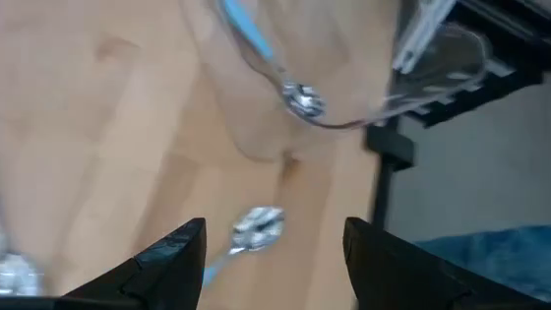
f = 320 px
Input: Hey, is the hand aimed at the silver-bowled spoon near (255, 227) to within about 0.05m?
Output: No.
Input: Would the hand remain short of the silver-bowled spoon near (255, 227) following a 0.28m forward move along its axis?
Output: No.
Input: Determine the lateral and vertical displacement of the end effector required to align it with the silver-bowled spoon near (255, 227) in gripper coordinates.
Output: Left 0.002m / down 0.062m.
